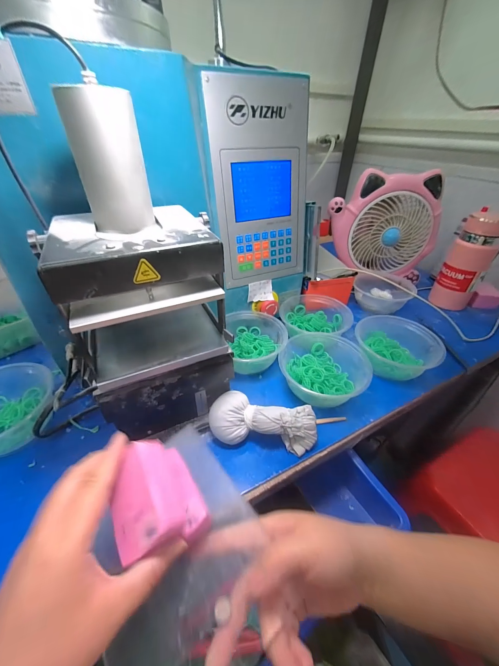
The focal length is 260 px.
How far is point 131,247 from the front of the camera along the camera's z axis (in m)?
0.213

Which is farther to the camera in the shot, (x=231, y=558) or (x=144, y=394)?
(x=144, y=394)

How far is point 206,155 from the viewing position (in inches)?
14.30

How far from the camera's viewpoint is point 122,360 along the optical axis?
11.07 inches

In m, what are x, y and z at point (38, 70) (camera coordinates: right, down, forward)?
(-0.195, -0.242, 0.242)

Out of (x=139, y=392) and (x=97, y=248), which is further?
(x=139, y=392)

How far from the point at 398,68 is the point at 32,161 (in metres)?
0.918

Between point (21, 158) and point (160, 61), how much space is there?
17.3cm

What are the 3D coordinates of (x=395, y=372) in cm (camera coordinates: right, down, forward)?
(23.7, 6.5, 42.5)

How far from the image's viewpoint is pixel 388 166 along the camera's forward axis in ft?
2.621

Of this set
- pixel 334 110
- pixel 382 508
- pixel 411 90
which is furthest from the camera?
pixel 334 110

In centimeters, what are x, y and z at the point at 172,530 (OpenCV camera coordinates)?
(-5.2, 13.4, 17.8)

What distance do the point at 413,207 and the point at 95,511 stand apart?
0.730 meters

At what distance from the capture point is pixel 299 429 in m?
0.332

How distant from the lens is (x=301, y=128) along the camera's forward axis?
0.405 meters

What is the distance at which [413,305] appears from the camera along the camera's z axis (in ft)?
1.899

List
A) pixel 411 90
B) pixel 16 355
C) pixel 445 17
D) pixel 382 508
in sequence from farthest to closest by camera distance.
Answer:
pixel 411 90 > pixel 445 17 > pixel 16 355 > pixel 382 508

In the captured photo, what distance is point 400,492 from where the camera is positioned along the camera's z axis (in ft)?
3.323

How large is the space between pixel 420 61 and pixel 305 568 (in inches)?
40.74

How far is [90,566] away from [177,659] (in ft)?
0.305

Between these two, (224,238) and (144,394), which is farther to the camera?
(224,238)

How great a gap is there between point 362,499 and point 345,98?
105.3 cm

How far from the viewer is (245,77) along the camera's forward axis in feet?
1.132
